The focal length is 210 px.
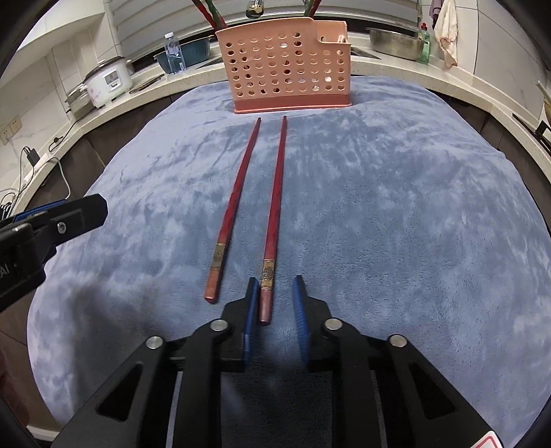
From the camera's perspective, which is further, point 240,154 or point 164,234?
point 240,154

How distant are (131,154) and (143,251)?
0.238 metres

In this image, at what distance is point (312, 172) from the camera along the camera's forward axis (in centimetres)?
17.9

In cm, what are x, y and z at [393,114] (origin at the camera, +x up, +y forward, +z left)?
(16.5, 23.6, -16.4)

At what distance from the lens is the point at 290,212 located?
0.156 meters

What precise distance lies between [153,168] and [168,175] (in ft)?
0.138

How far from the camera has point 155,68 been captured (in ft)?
2.631

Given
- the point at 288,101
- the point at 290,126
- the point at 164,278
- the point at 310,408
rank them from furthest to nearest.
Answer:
1. the point at 288,101
2. the point at 290,126
3. the point at 164,278
4. the point at 310,408

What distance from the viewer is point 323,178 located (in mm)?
172

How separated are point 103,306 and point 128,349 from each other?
0.048 metres

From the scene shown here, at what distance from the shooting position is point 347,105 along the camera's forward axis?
26.8 cm

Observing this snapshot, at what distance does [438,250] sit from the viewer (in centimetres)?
11.9

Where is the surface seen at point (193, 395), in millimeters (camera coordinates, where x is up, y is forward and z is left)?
(-45, 43, 23)

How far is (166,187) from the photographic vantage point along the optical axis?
0.650 ft

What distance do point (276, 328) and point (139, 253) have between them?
12.7 centimetres

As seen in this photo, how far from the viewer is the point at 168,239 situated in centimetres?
15.6

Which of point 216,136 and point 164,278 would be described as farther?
point 216,136

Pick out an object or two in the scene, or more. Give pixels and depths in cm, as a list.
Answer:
- blue cloth [395, 214]: 14.2 cm
- pink perforated holder [287, 65]: 22.6 cm
